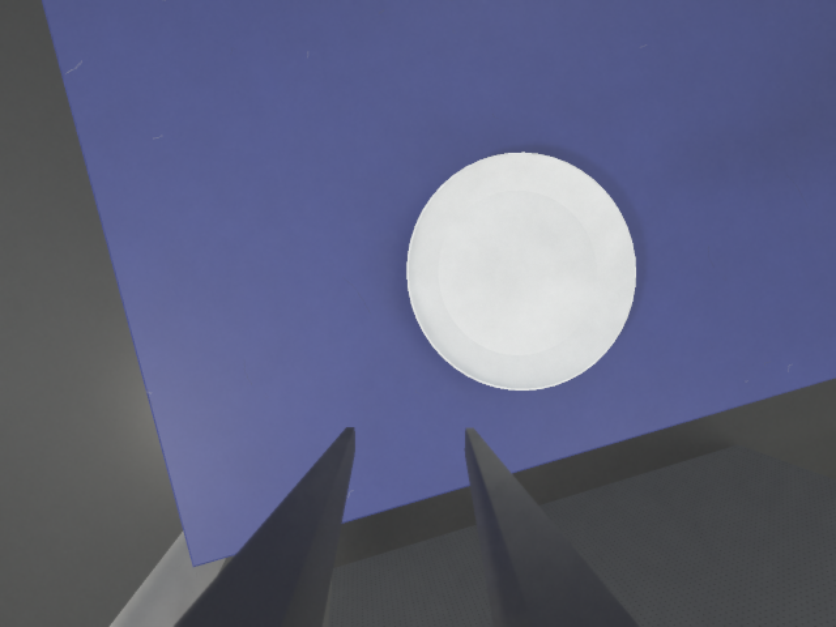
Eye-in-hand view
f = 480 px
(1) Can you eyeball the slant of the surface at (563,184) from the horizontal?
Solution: Approx. 23 deg
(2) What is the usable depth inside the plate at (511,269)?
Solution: Approx. 1.3 centimetres
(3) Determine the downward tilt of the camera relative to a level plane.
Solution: Approx. 83 deg
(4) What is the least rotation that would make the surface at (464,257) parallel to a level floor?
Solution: Approx. 0 deg
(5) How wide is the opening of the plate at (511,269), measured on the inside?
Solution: Approx. 18.0 centimetres
